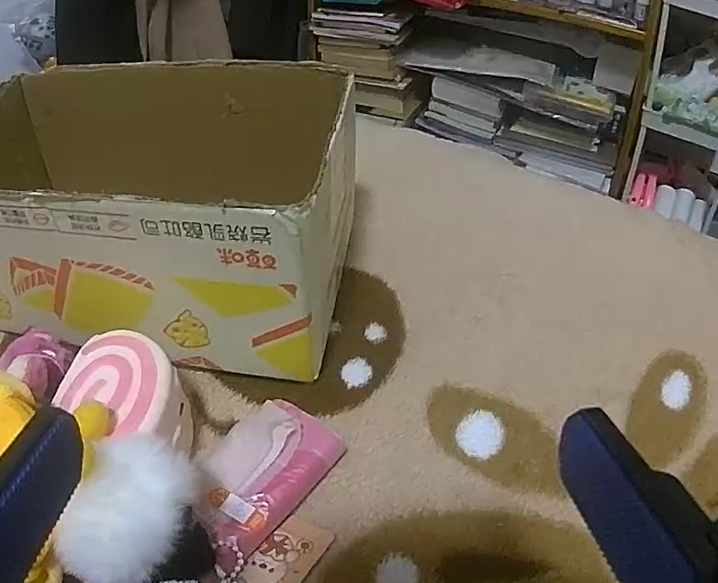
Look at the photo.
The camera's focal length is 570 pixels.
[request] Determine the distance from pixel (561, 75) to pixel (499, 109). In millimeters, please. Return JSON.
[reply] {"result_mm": 146}
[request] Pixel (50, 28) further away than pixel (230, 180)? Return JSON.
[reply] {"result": true}
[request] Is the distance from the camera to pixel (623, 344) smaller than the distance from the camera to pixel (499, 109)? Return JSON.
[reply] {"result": true}
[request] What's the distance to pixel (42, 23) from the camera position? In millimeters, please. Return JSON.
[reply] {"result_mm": 988}
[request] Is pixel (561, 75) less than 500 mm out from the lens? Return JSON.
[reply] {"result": false}
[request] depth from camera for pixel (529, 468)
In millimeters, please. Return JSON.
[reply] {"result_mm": 257}
